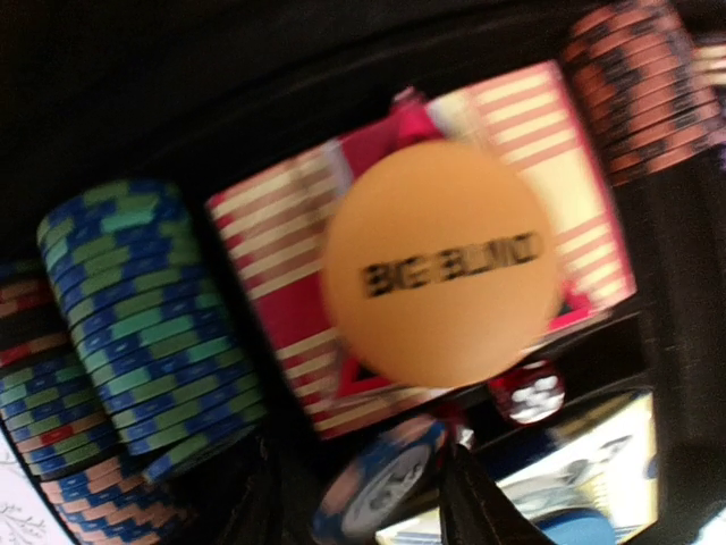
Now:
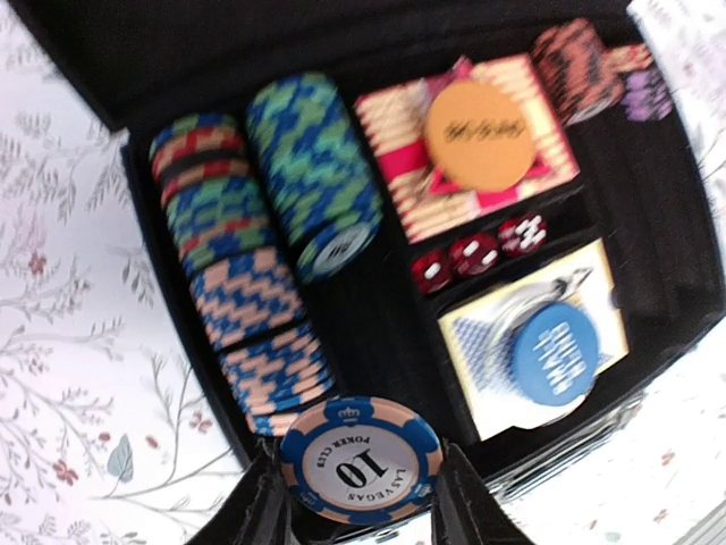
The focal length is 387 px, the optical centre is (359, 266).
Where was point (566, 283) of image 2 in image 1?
[585, 464]
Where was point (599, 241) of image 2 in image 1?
[649, 396]
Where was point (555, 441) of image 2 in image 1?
out of view
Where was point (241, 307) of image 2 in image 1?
[87, 531]
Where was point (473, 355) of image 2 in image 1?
out of view
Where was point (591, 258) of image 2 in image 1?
[632, 421]
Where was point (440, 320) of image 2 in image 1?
[375, 534]
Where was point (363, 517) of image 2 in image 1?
out of view
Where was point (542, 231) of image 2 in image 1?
[561, 393]
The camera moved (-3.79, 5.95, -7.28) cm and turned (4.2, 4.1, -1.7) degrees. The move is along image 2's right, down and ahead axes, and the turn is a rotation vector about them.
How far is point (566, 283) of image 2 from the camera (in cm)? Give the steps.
Match in image 1: (585, 464)
Lens distortion: too large to triangulate
Depth ~ 16.3 cm
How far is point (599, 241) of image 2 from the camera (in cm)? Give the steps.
Match in image 1: (649, 396)
Lens distortion: too large to triangulate
Depth ~ 16.5 cm
